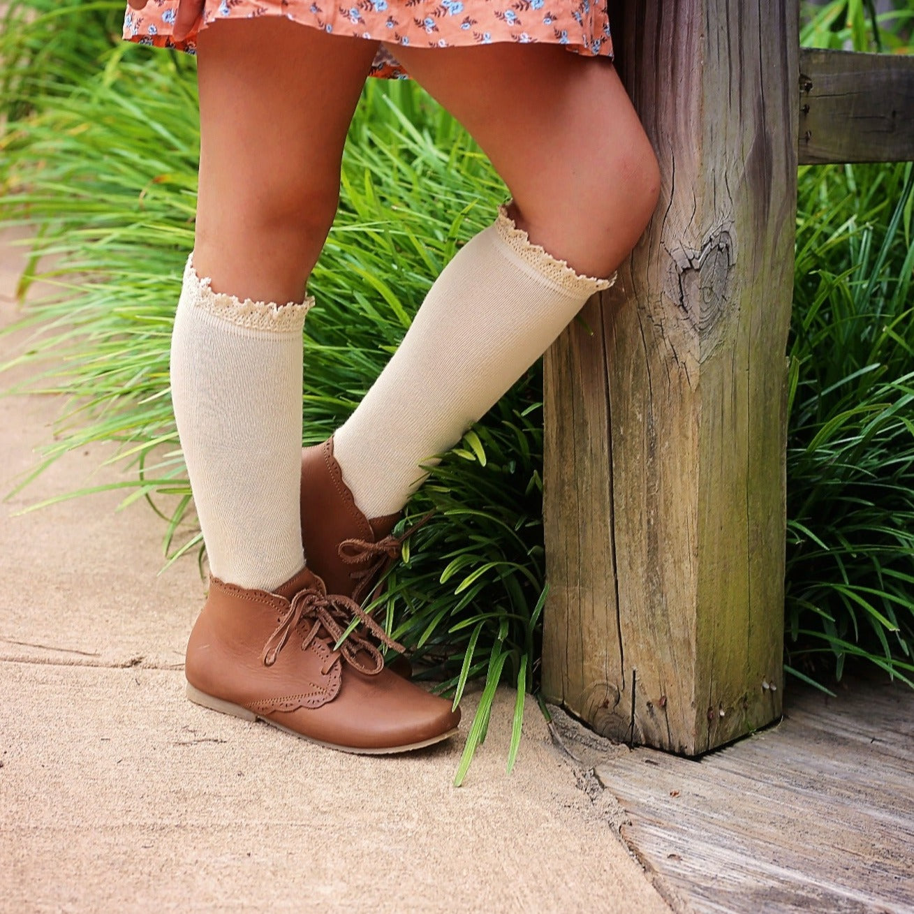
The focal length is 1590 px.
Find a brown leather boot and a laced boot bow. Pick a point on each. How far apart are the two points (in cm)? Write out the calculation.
Brown leather boot: at (308, 670), depth ~ 118.8 cm
Laced boot bow: at (332, 632), depth ~ 120.1 cm
Difference in the image plane ~ 3.2 cm
Depth difference = 120.1 - 118.8 = 1.3 cm
Distance = sqrt(difference in the image plane**2 + depth difference**2) = sqrt(3.2**2 + 1.3**2) = 3.5 cm
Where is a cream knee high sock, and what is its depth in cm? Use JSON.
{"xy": [242, 426], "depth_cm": 111.8}
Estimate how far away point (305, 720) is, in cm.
117.9
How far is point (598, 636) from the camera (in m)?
1.22
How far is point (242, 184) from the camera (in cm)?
105.3
